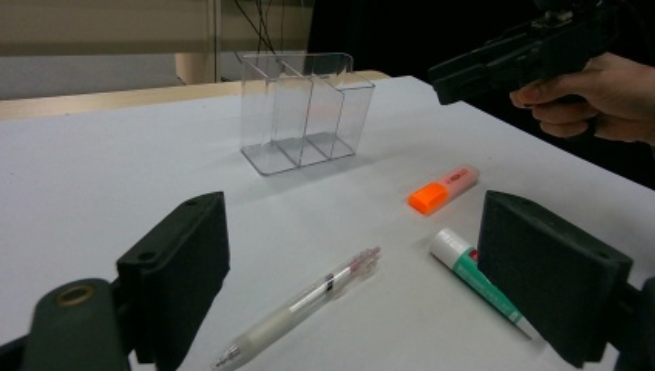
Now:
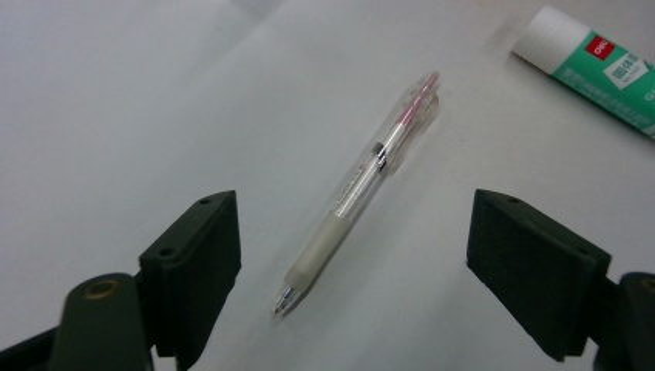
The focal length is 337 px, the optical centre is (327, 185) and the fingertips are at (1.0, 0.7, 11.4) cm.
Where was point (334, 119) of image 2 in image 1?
[305, 254]
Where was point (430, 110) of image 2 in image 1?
[370, 267]
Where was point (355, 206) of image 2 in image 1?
[303, 307]
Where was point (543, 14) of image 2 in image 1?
[443, 231]
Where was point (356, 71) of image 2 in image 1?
[327, 233]
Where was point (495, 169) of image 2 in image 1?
[409, 317]
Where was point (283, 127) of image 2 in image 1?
[269, 249]
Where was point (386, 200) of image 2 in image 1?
[326, 316]
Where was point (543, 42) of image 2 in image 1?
[444, 246]
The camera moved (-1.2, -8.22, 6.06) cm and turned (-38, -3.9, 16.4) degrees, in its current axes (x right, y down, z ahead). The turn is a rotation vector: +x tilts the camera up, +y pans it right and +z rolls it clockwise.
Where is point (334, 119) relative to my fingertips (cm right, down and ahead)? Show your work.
Same point in image 1: (305, 254)
Lens distortion: small
With the camera's turn undone = (305, 254) rotated by (38, 3.9, -16.4) degrees = (315, 21)
Disparity in y = 21 - 119 = -98 px
Pixels from centre = 21 - 185 = -164 px
Depth = (focal length * move down - pixels from centre * move ahead) / disparity = (337 * (-8.22) - (-164) * 6.06) / (-98) = (-2770.14 - (-993.84)) / (-98) = -1776.3 / (-98) = 18.1 cm
Right of the camera = (x - centre x) * depth / focal length = (334 - 327) * 18.1 / 337 = 0.4 cm
Down from the camera = (y - centre y) * depth / focal length = (119 - 185) * 18.1 / 337 = -3.5 cm
From the fingertips = (right, down, depth) - fingertips = (0.4, -3.5, 18.1) - (1.0, 0.7, 11.4) = (-0.6, -4.2, 6.7) cm
Between the fingers? no
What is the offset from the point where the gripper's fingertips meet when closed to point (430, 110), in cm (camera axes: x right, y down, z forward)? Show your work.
Same point in image 1: (370, 267)
Lens distortion: small
With the camera's turn undone = (370, 267) rotated by (38, 3.9, -16.4) degrees = (387, 14)
Disparity in y = 14 - 110 = -96 px
Pixels from centre = 14 - 185 = -171 px
Depth = (focal length * move down - pixels from centre * move ahead) / disparity = (337 * (-8.22) - (-171) * 6.06) / (-96) = (-2770.14 - (-1036.26)) / (-96) = -1733.88 / (-96) = 18.1 cm
Right of the camera = (x - centre x) * depth / focal length = (430 - 327) * 18.1 / 337 = 5.5 cm
Down from the camera = (y - centre y) * depth / focal length = (110 - 185) * 18.1 / 337 = -4.0 cm
From the fingertips = (right, down, depth) - fingertips = (5.5, -4.0, 18.1) - (1.0, 0.7, 11.4) = (4.5, -4.7, 6.7) cm
Between the fingers? no
